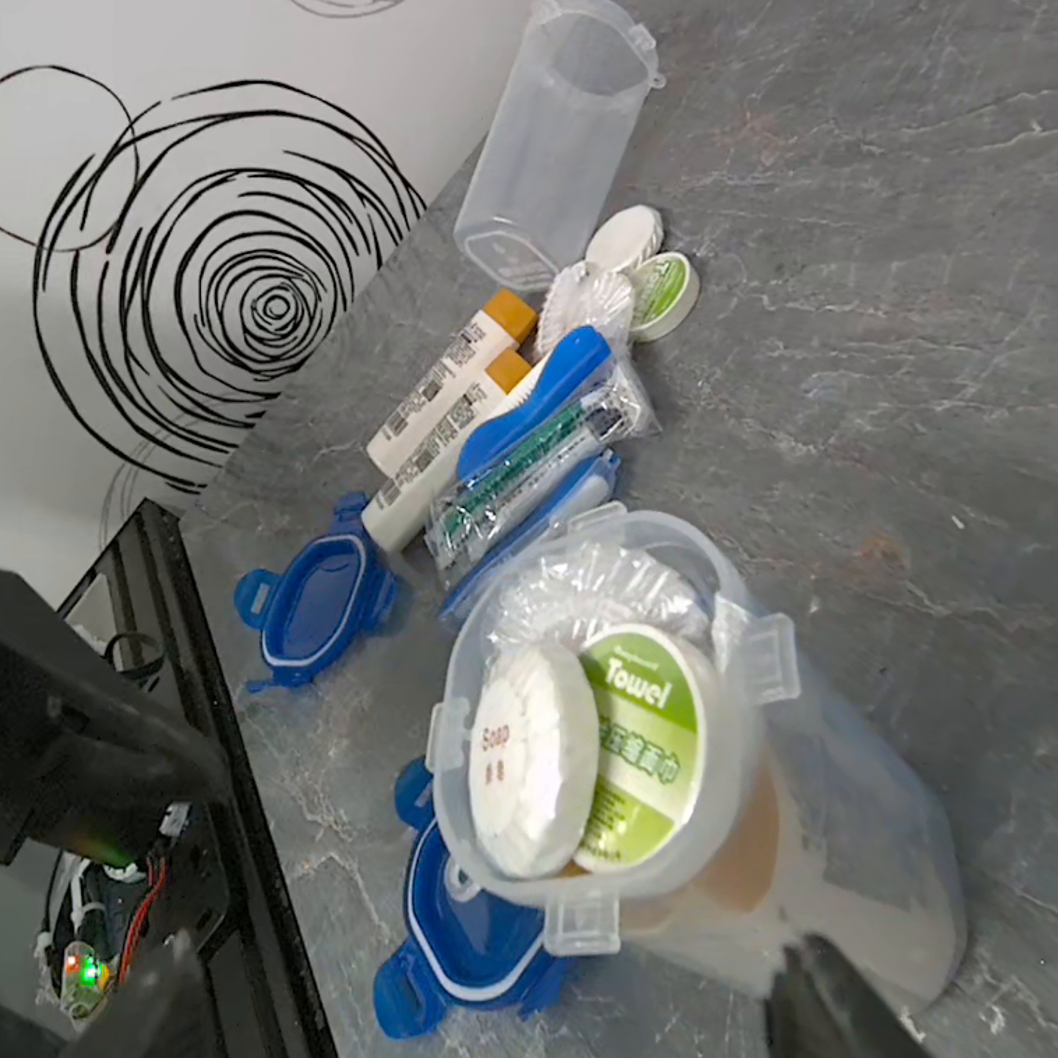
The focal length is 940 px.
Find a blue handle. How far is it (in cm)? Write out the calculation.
Pixel: (575, 362)
Edges: (458, 478), (599, 336)
Size in pixels = sqrt((599 - 458)^2 + (478 - 336)^2) = 200 px
Real size: about 9.5 cm
Distance = focal length * real size / size in pixels = 940 * 9.5 / 200 = 44.6 cm
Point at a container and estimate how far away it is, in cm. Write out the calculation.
Pixel: (584, 77)
Edges: (494, 121), (619, 165)
Size in pixels = sqrt((619 - 494)^2 + (165 - 121)^2) = 133 px
Real size: about 7.5 cm
Distance = focal length * real size / size in pixels = 940 * 7.5 / 133 = 53.0 cm
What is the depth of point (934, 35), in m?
0.43
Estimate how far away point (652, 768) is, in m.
0.17
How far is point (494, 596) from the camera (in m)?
0.23
